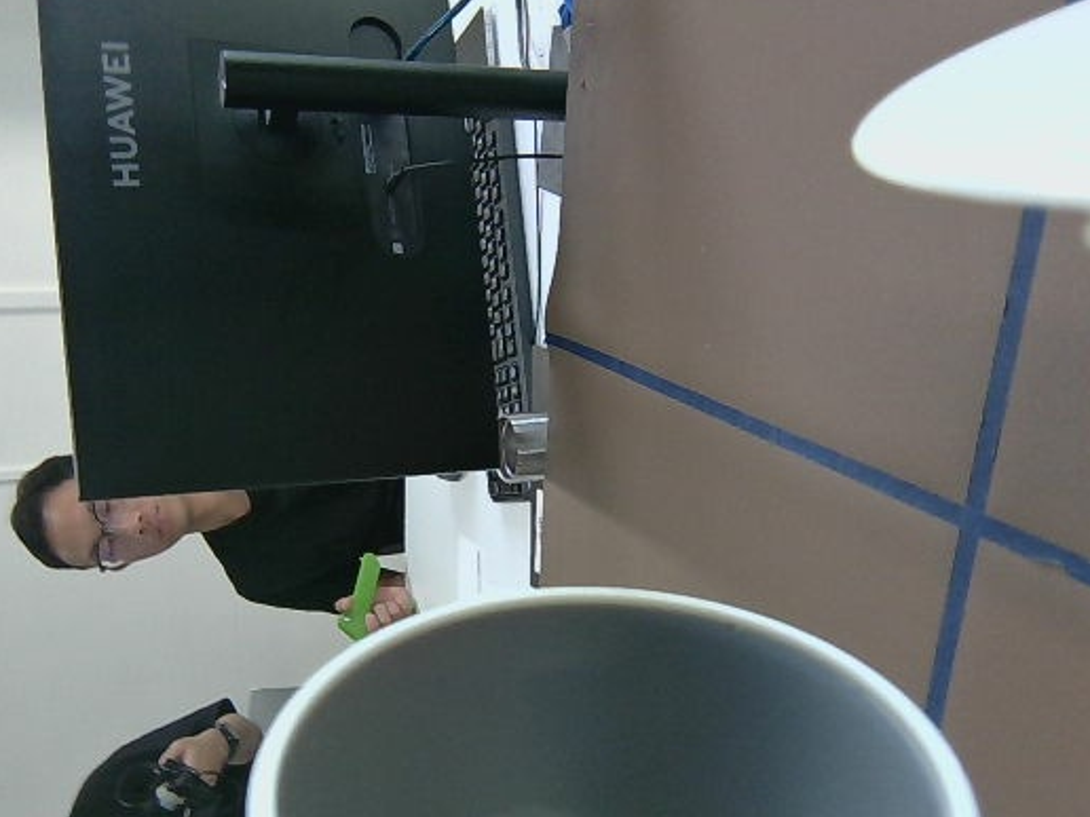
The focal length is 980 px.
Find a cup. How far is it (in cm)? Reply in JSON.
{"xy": [609, 786], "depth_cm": 15.9}
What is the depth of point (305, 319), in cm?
73.6
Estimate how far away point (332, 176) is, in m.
0.755
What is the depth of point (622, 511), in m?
0.681
